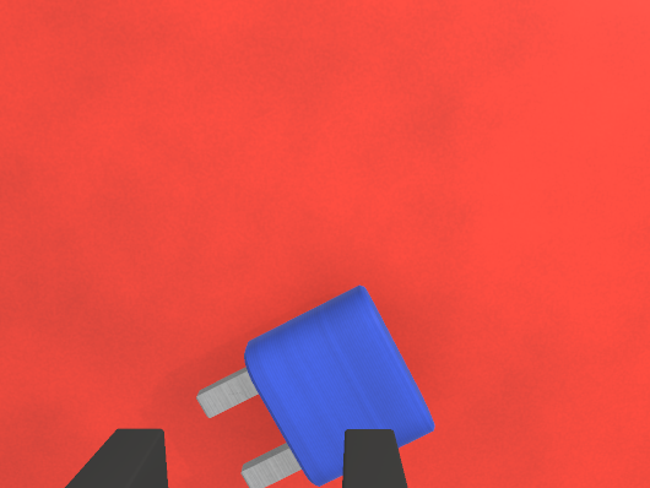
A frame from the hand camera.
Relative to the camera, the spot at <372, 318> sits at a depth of 150 mm.
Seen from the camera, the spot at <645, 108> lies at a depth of 162 mm.
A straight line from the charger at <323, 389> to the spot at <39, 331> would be 74 mm long.
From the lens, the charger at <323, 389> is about 152 mm away.
